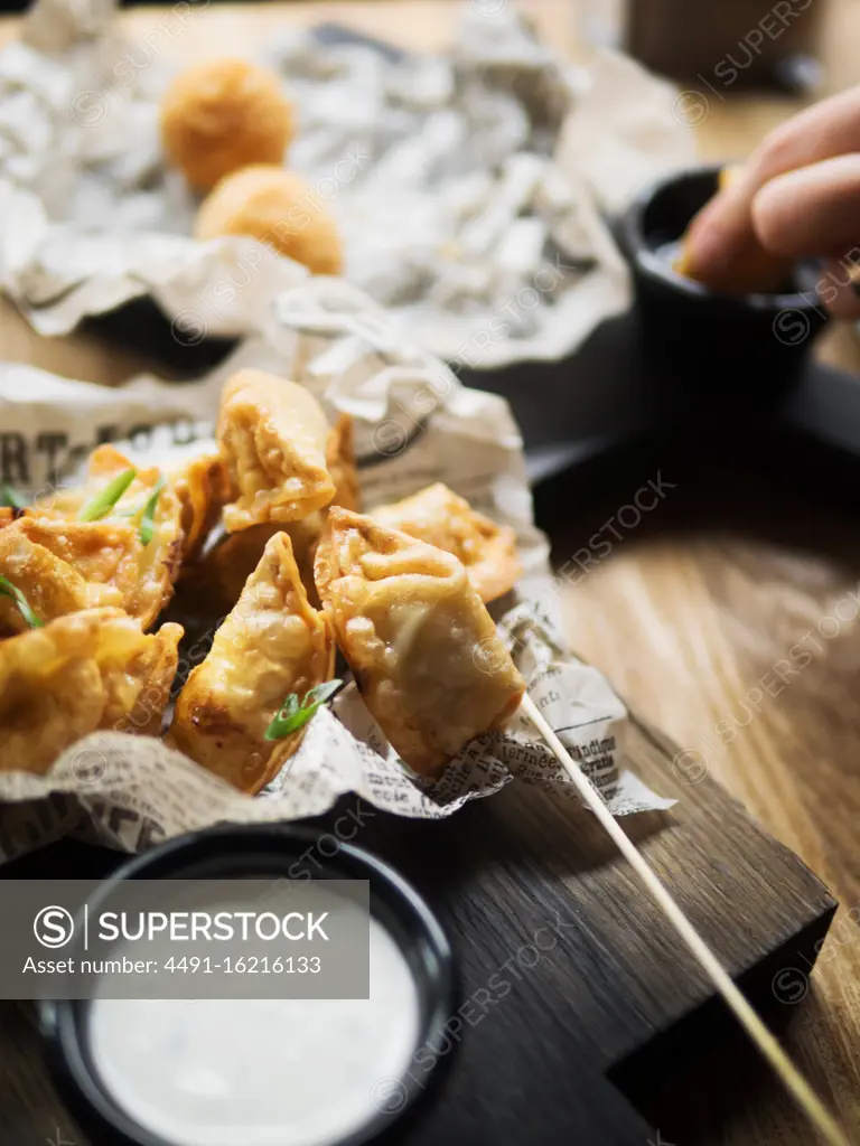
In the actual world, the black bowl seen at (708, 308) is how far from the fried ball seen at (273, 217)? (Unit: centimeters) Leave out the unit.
13.0
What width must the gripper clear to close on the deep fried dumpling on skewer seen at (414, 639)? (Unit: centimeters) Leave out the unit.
3.2
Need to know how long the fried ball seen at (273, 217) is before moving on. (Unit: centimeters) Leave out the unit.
4.1
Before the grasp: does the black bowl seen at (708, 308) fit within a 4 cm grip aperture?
no
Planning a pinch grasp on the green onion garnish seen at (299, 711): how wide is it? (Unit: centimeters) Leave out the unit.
0.7
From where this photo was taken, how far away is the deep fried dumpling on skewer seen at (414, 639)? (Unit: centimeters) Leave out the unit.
37.3
